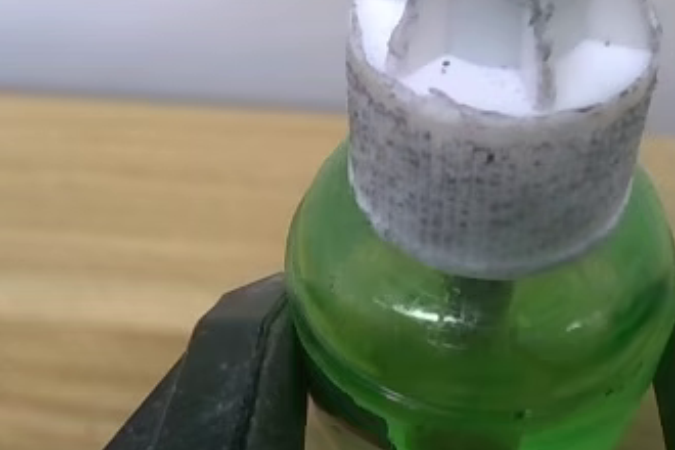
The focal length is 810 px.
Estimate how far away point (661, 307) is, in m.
0.08
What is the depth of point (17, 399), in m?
0.12
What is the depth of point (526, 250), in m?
0.06
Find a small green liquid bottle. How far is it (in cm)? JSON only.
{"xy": [477, 397], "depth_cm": 7.0}
